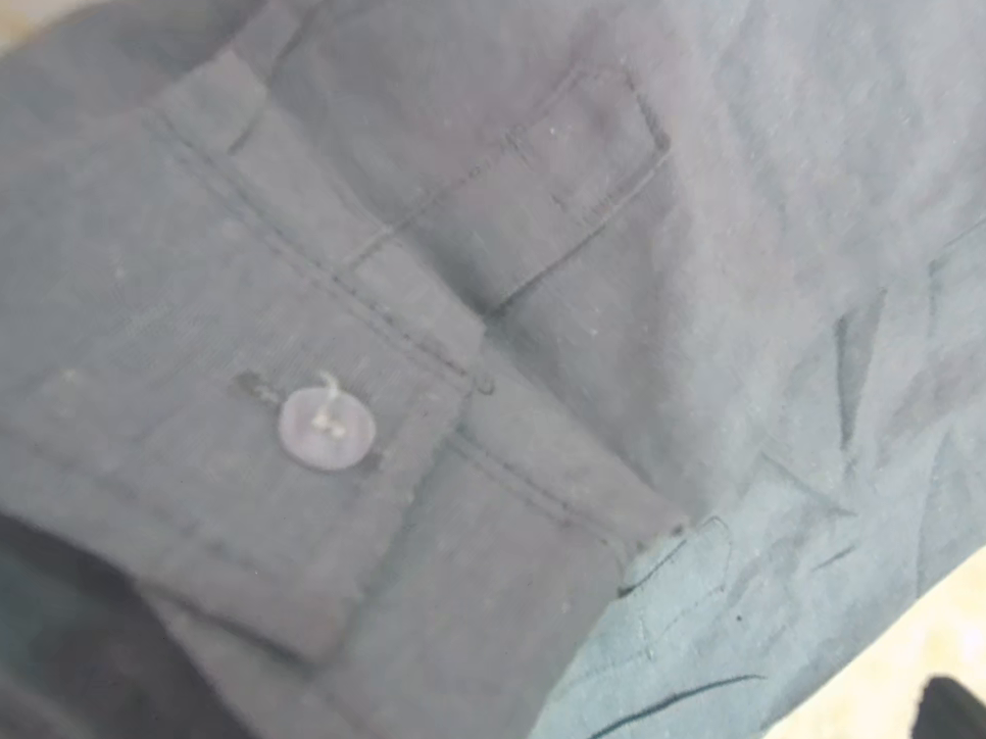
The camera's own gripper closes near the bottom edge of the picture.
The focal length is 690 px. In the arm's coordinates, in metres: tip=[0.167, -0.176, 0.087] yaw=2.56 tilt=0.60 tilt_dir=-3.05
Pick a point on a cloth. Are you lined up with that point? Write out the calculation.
Cloth: pixel (731, 134)
Going straight down, the gripper lands at: (420, 540)
Error right in the image: about 0.074 m
Error up in the image: about 0.087 m
Image right, in the arm's axes = (cos(yaw), sin(yaw)) = (cos(2.56), sin(2.56)) = (-0.836, 0.549)
Image up, in the arm's axes = (-sin(yaw), cos(yaw)) = (-0.549, -0.836)
Move = error right * image right + error up * image up = 0.074 * (-0.836, 0.549) + 0.087 * (-0.549, -0.836) = (-0.110, -0.032) m
Target = tip + move = (0.167, -0.176) + (-0.110, -0.032) = (0.057, -0.208) m
Distance to move = sqrt((-0.110)^2 + (-0.032)^2) = 0.115 m
Lined up (within 0.02 m)? 0.115 >= 0.02, so no
